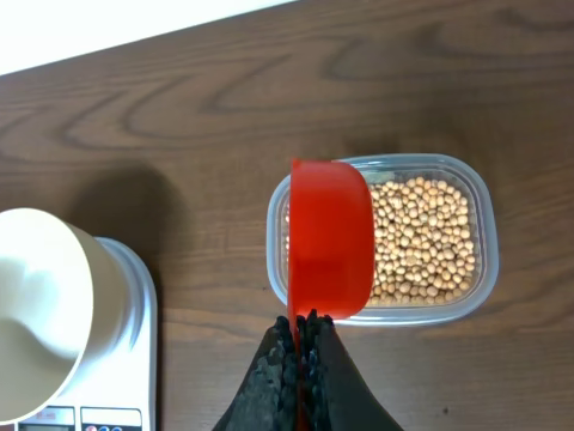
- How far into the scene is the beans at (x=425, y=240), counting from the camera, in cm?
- That's 29.0 cm.
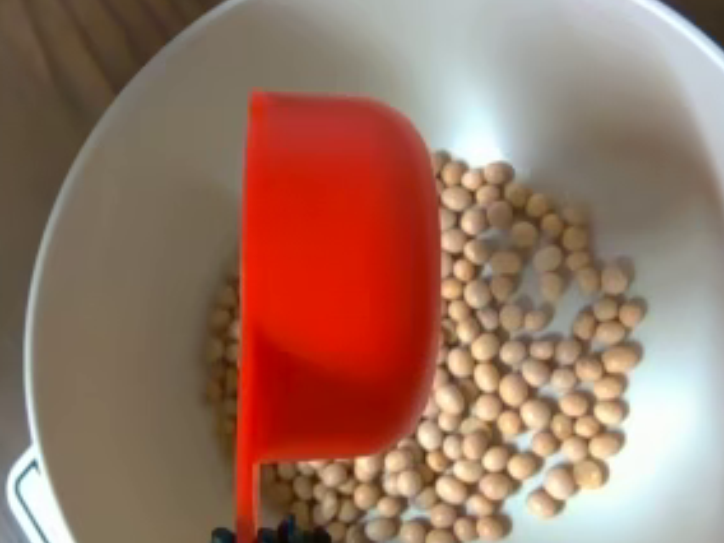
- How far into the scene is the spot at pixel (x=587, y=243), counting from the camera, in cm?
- That's 22.2 cm.
